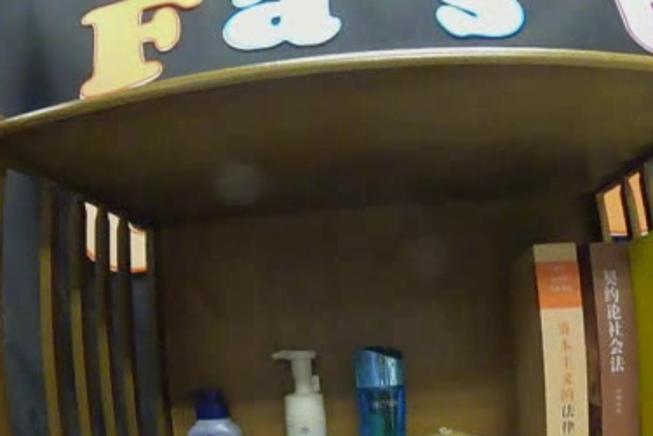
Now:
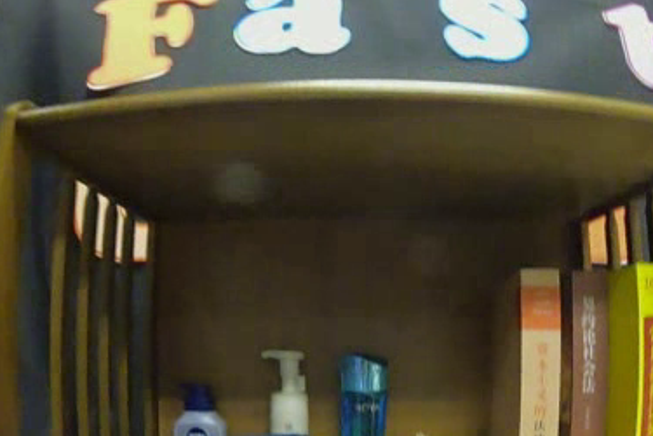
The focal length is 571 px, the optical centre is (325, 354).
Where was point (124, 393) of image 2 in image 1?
[131, 405]
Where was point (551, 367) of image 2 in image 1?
[575, 347]
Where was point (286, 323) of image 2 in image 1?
[296, 322]
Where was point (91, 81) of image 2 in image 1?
[83, 92]
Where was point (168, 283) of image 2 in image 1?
[171, 290]
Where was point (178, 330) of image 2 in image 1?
[185, 337]
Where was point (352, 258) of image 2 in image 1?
[359, 249]
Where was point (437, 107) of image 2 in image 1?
[416, 73]
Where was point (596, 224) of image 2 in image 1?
[611, 194]
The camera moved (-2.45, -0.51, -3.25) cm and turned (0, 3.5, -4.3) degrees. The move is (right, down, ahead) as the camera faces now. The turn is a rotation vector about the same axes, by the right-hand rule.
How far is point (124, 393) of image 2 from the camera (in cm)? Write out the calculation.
Match in image 1: (131, 405)
Lens distortion: too large to triangulate
Estimated depth ≈ 60.8 cm
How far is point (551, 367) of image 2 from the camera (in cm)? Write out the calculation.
Match in image 1: (575, 347)
Lens distortion: too large to triangulate
Estimated depth ≈ 52.0 cm
